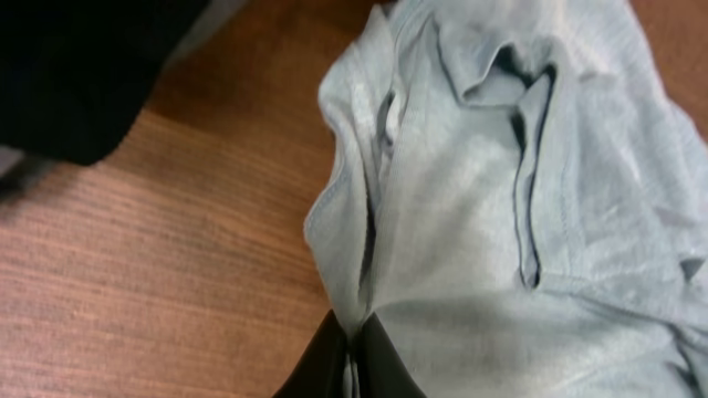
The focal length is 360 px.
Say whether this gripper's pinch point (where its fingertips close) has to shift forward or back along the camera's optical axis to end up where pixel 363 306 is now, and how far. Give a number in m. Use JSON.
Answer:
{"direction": "forward", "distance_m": 0.046}

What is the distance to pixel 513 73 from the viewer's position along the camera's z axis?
15.4cm

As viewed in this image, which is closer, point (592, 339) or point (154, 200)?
point (154, 200)

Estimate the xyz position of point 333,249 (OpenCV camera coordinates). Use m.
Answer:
(-0.008, 0.018, 0.134)

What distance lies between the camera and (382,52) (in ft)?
0.425

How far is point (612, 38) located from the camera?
169mm

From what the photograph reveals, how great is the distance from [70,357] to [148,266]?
0.131ft

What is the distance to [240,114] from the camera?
0.455ft

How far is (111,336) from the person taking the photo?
0.422 feet

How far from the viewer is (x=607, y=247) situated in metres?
0.161

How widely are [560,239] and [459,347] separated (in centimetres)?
6.4

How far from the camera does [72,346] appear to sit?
125mm

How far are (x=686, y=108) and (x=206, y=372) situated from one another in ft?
0.950

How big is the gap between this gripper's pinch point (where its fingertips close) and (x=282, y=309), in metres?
0.059

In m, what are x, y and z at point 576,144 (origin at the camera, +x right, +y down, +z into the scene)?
(0.098, -0.025, 0.157)

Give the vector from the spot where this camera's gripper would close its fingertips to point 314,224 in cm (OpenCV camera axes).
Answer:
(-1.4, -2.4, 4.2)

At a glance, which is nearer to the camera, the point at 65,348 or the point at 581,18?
the point at 65,348

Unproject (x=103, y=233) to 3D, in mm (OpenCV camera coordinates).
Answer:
(-90, 12, 127)

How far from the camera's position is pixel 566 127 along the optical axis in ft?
0.507

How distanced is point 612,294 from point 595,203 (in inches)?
1.73

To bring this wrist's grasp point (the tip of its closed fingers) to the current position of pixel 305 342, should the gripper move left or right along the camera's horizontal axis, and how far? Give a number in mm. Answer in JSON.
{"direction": "left", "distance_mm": 19}

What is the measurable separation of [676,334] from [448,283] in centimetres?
13.6

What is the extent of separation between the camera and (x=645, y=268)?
167mm

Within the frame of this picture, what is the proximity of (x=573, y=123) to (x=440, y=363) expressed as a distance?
11.9 cm

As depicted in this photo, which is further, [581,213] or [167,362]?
[581,213]
